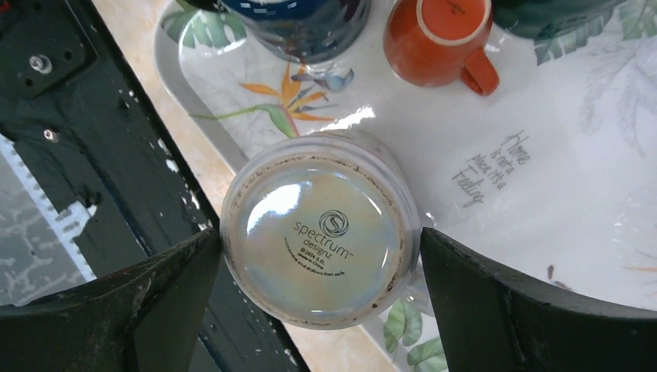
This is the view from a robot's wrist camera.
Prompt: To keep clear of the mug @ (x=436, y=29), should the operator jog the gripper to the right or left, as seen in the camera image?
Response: left

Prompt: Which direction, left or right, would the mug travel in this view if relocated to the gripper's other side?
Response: left

